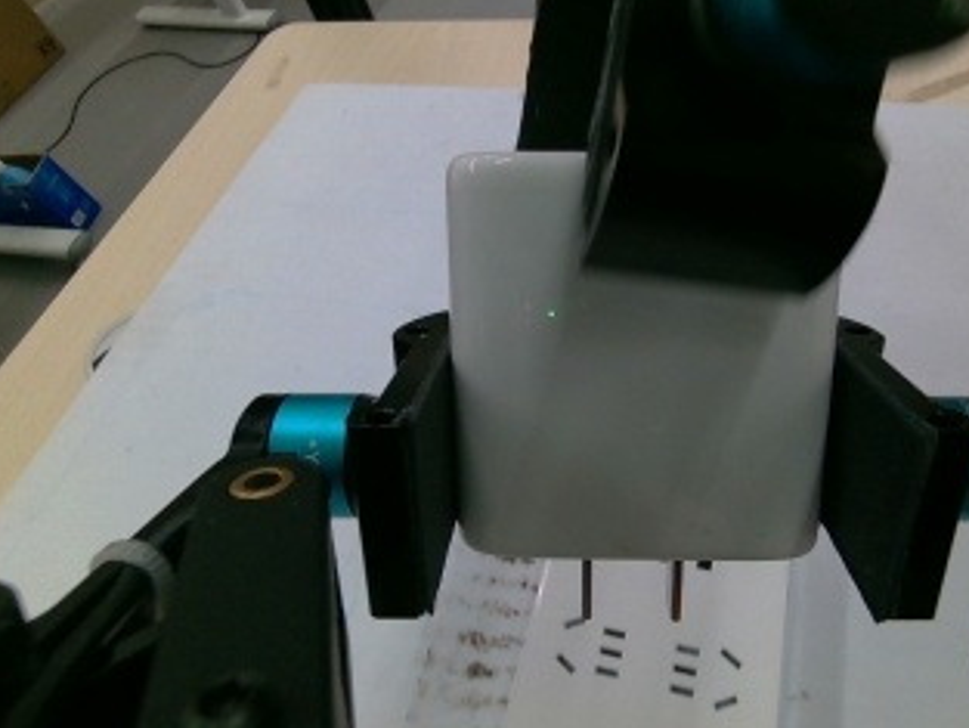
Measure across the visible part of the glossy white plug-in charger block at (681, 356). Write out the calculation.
Actual size ≈ 4.8 cm
Opposite edges: (453, 356), (831, 356)
Apparent size = 831 − 453 = 378 px
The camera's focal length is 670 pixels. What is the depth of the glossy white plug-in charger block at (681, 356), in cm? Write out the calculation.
Depth = focal length × actual size / apparent size = 670 × 4.8 / 378 = 8.5 cm
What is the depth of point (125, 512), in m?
0.318
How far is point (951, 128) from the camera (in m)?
0.383
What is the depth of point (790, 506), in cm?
8.9
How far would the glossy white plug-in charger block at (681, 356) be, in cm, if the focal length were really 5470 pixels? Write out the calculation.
Depth = focal length × actual size / apparent size = 5470 × 4.8 / 378 = 69.5 cm
